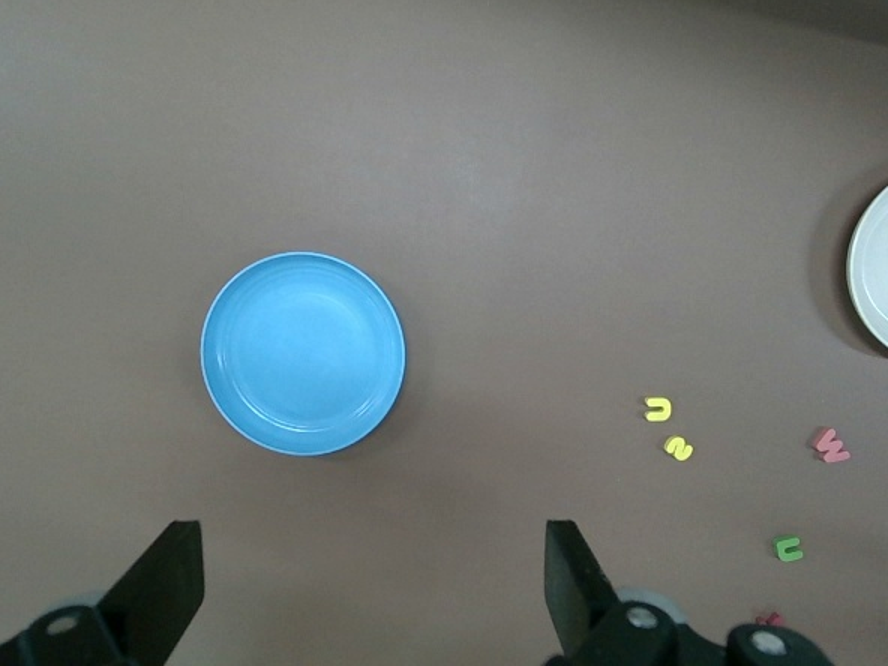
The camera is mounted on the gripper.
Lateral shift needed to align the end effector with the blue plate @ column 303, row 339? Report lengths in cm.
Left 9.9 centimeters.
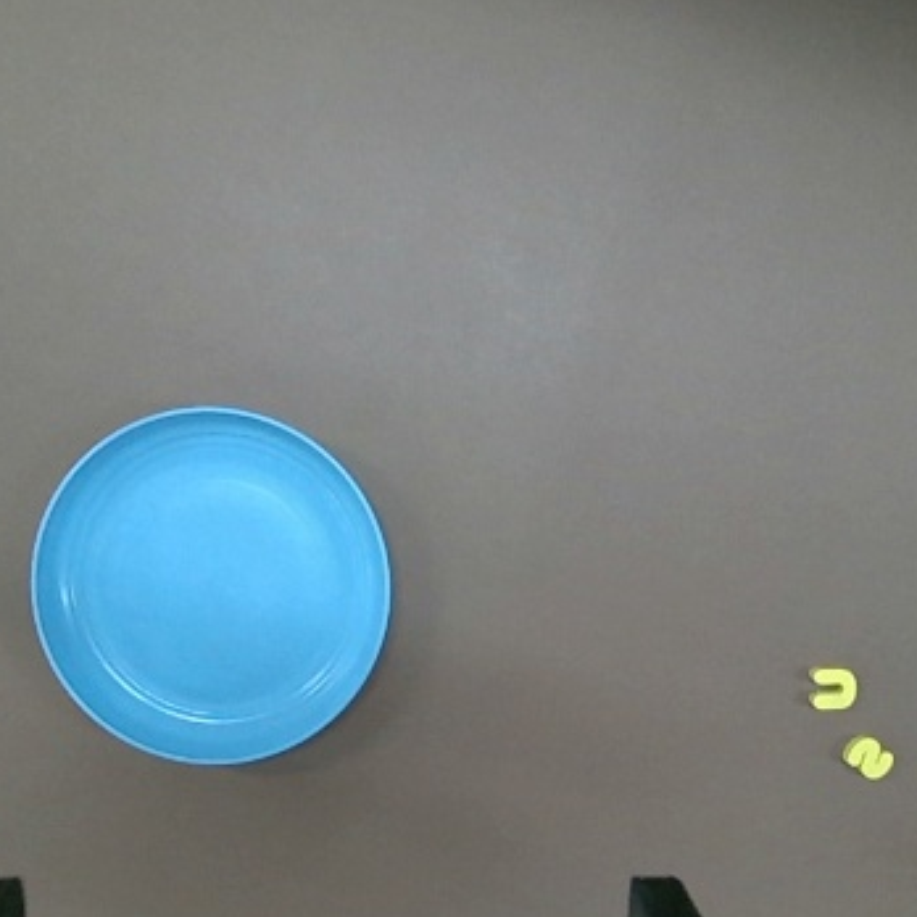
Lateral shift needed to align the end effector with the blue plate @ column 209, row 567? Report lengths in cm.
Left 9.6 centimeters.
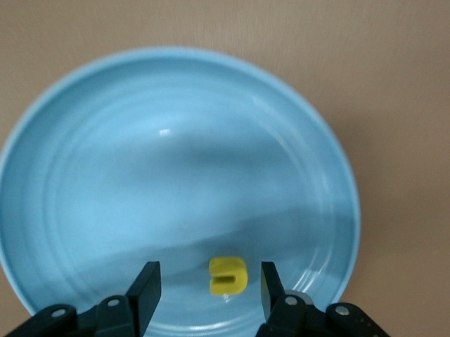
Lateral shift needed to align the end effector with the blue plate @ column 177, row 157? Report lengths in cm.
Left 1.8 centimeters.
